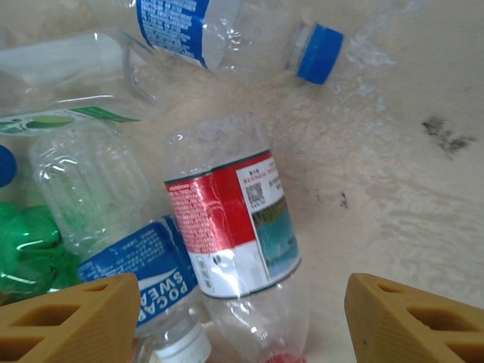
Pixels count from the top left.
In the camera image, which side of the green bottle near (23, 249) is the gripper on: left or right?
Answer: Right.
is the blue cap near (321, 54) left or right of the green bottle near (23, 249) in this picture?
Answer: Right.
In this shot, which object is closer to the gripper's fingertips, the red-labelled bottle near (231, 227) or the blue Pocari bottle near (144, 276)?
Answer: The red-labelled bottle.
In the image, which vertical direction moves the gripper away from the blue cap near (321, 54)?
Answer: Down.
